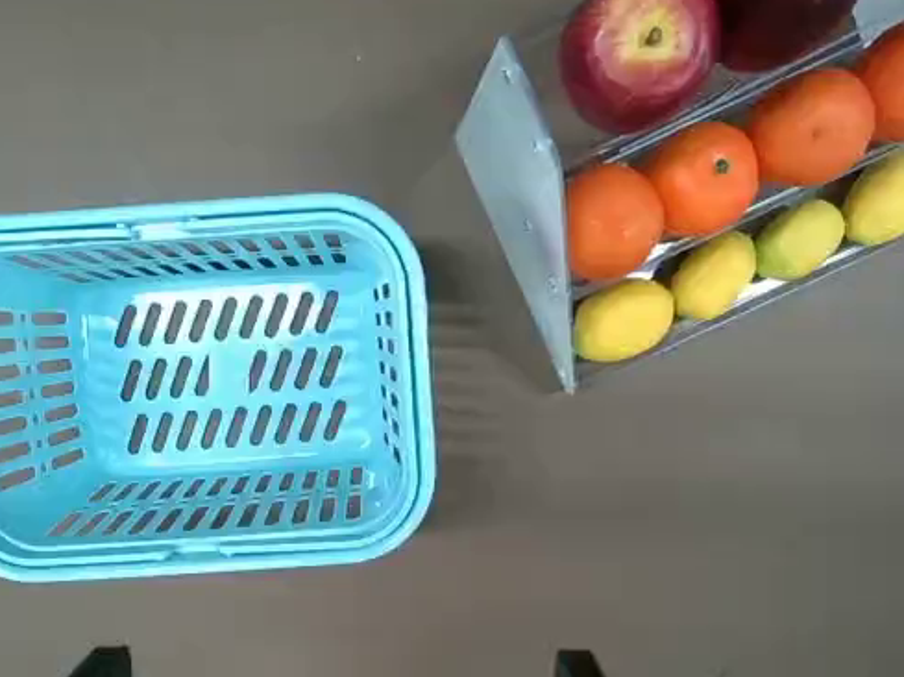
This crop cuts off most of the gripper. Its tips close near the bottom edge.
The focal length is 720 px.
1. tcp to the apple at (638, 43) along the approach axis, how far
Approx. 8.9 in.
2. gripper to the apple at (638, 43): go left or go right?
Right.
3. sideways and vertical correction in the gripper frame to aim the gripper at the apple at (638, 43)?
Right: 5.1 in; up: 8.4 in.
